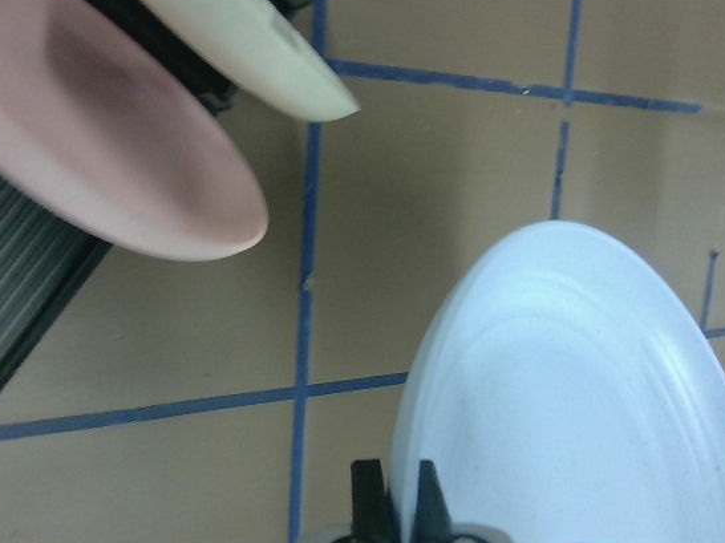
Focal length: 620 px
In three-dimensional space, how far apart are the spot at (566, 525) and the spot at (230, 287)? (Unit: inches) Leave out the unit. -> 11
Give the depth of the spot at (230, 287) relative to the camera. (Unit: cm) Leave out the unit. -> 43
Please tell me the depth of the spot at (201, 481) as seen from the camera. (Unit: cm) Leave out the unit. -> 44
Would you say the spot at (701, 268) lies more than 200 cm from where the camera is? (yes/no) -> no
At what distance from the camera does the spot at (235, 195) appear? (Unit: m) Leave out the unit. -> 0.33
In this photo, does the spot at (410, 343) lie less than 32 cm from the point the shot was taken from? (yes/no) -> no
